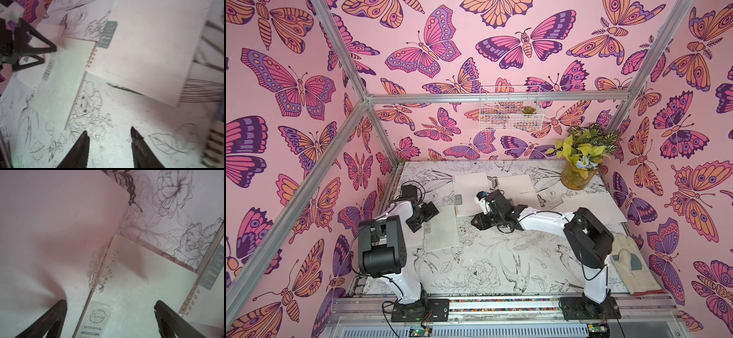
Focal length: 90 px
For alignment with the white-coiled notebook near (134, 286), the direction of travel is right.
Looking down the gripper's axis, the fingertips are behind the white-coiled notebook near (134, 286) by 1.1 inches.
